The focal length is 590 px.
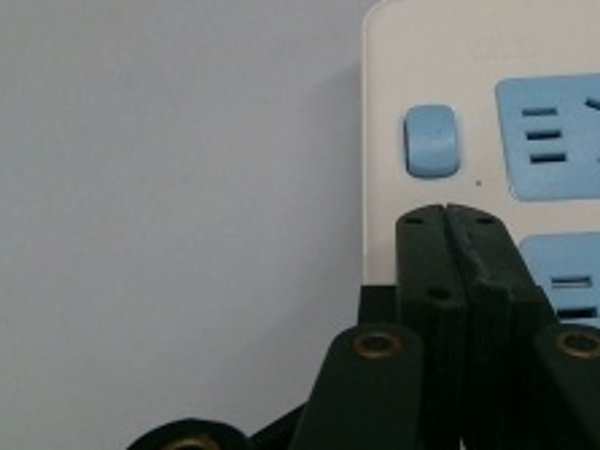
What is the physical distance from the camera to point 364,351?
70 mm

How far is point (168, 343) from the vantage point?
0.151 meters

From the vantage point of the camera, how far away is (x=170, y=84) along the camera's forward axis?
19.5 cm

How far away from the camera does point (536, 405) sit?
0.067 m

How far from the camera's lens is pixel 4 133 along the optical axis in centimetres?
19.8

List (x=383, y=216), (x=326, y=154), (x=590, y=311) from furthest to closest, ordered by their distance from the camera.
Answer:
(x=326, y=154), (x=383, y=216), (x=590, y=311)

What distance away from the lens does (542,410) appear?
65mm

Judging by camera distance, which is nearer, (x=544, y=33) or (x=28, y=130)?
(x=544, y=33)

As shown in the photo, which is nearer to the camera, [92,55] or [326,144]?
[326,144]

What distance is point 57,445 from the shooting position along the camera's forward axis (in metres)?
0.144

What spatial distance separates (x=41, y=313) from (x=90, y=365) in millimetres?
21

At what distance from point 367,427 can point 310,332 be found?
86 mm

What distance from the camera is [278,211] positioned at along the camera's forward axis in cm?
16.3

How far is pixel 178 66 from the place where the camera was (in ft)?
0.650

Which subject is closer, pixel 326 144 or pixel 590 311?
pixel 590 311

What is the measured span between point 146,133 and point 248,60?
0.039m

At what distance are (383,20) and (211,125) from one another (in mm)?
62

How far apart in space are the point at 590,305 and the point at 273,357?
0.246 feet

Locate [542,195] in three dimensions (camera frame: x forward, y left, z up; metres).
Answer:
(0.116, -0.050, 0.006)

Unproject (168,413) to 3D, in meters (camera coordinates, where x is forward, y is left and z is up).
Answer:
(0.142, 0.030, -0.044)

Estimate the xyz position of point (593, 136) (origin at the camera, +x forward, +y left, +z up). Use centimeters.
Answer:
(12.0, -6.4, 2.0)

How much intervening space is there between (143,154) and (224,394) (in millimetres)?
78

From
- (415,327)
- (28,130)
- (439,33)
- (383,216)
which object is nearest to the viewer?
(415,327)
